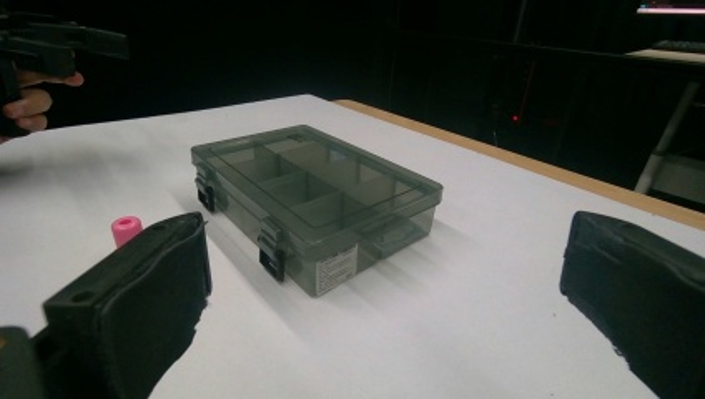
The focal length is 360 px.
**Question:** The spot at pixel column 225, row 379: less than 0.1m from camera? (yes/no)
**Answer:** no

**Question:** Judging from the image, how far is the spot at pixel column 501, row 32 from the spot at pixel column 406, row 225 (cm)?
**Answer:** About 181.5cm, straight-line.

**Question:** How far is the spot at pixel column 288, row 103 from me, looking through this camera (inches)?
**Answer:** I'd estimate 26.9in.

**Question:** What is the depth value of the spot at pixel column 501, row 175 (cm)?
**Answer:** It's roughly 42.8cm from the lens.

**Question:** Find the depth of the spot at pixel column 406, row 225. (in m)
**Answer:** The camera is 0.273m from the spot at pixel column 406, row 225.

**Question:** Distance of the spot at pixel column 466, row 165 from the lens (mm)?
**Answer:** 450mm from the camera.

